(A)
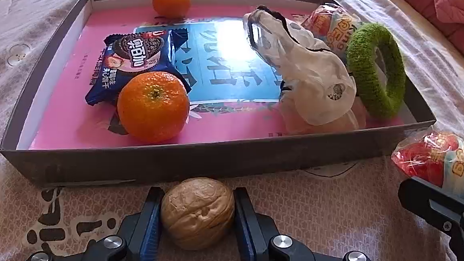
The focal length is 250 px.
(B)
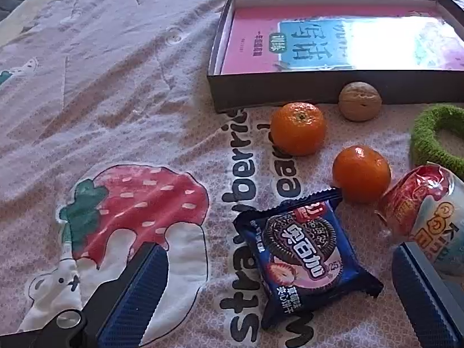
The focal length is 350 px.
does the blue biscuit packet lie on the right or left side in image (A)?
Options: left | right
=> left
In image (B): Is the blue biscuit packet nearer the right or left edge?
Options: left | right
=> right
